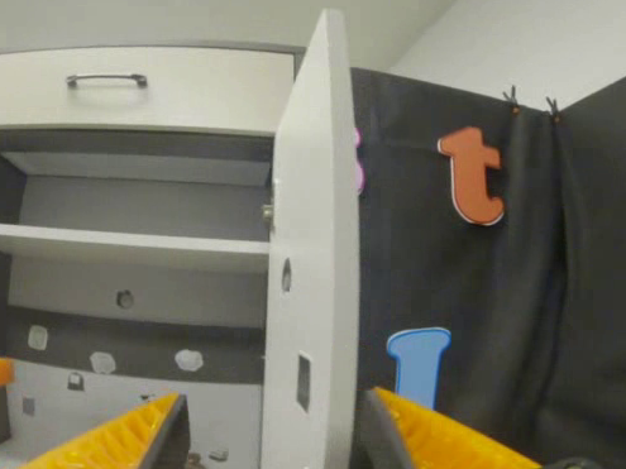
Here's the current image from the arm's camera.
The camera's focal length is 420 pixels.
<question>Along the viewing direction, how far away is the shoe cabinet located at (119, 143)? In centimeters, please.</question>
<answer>49.1 centimeters</answer>
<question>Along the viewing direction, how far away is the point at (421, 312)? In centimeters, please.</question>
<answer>84.3 centimeters</answer>
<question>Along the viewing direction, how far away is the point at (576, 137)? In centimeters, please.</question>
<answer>98.3 centimeters</answer>
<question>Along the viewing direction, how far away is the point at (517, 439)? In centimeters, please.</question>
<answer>82.7 centimeters</answer>
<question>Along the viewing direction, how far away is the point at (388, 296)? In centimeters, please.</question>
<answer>83.8 centimeters</answer>
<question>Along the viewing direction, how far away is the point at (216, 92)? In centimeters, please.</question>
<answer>49.2 centimeters</answer>
